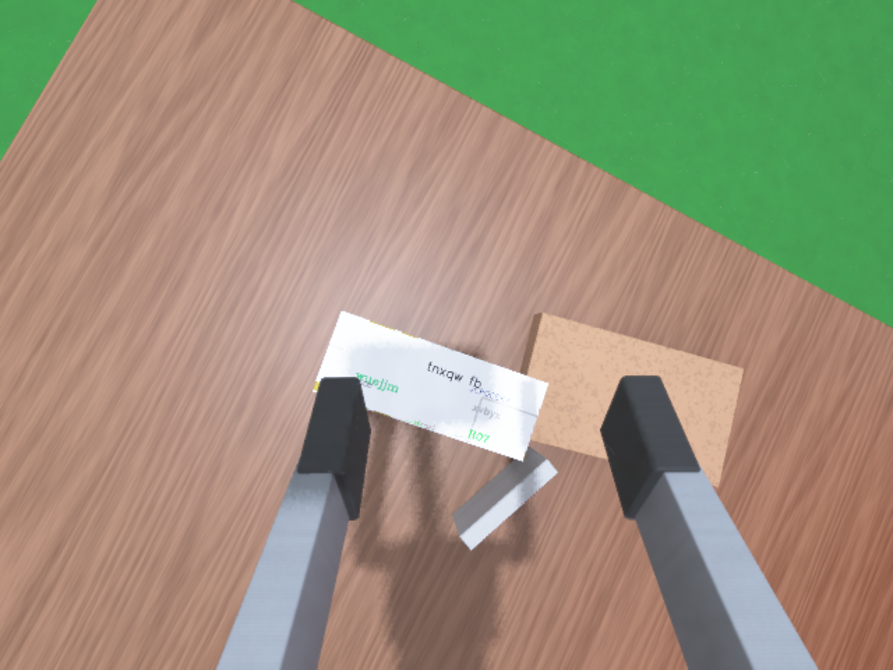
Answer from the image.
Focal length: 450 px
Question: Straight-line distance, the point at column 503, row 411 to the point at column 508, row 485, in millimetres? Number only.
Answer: 68

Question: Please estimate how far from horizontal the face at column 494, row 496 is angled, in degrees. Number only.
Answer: 89

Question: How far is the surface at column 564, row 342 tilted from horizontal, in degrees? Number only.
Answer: 0

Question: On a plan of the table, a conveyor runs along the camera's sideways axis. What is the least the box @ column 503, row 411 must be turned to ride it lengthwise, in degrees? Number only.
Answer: 19

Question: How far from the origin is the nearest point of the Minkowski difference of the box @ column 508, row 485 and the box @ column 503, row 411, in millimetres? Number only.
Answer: 20

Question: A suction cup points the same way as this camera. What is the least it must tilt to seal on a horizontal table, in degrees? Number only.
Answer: 7

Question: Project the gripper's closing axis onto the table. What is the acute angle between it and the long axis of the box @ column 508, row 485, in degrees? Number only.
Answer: 39

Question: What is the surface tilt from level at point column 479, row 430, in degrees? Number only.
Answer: 0

